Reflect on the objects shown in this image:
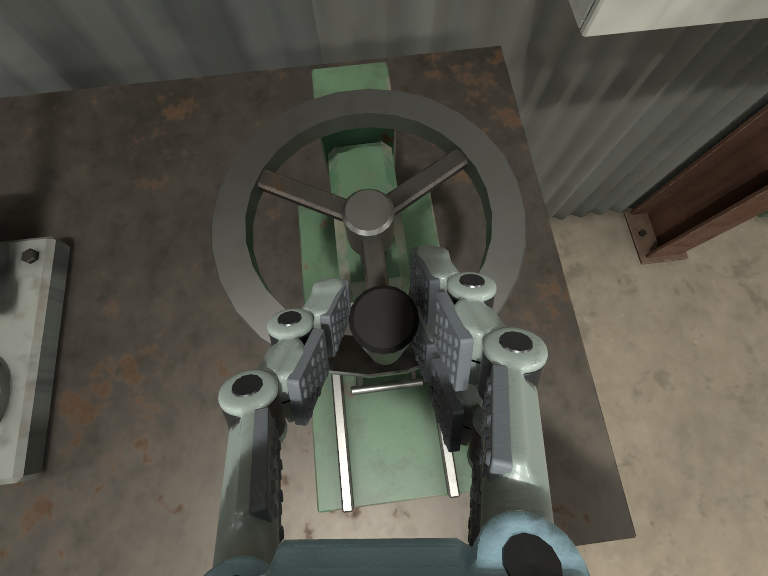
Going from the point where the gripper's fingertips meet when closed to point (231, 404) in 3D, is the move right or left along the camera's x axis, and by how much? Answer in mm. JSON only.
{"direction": "left", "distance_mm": 36}

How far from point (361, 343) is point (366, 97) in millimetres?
171

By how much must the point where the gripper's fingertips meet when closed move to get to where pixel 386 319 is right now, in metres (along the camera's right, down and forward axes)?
(0.002, 0.002, -0.029)

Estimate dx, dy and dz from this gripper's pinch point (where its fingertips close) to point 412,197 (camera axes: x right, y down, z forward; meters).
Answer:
(0.017, -0.058, 0.064)

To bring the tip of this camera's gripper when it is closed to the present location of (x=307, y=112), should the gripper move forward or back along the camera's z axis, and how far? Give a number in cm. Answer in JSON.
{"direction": "forward", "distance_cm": 7.8}

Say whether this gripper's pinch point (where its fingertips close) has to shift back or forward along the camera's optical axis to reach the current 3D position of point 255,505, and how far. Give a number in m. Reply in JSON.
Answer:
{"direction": "back", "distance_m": 0.073}

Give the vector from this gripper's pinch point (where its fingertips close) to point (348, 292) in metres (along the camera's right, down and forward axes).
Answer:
(-0.012, -0.006, 0.002)

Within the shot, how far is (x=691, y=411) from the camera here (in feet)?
4.199

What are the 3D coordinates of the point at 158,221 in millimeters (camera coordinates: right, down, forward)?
(-313, -92, 526)

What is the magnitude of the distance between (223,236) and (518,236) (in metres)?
0.156

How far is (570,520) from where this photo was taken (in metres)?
0.417

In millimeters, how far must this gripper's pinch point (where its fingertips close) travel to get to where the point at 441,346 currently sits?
42

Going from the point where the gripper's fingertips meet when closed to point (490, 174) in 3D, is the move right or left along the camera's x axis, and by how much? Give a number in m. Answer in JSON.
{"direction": "right", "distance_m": 0.061}

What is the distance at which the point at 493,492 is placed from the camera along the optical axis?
0.066 metres

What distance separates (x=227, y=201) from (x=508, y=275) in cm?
15.5

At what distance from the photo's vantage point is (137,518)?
42.1 centimetres

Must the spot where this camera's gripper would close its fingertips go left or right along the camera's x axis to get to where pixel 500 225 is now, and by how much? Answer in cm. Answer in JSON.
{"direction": "right", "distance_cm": 6.3}

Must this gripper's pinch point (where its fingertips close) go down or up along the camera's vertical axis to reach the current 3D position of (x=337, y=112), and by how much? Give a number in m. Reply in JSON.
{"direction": "up", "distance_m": 0.111}

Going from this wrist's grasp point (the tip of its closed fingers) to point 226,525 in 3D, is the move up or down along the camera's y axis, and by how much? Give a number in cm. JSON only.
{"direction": "down", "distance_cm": 3.8}

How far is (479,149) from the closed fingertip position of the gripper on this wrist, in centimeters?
12.4
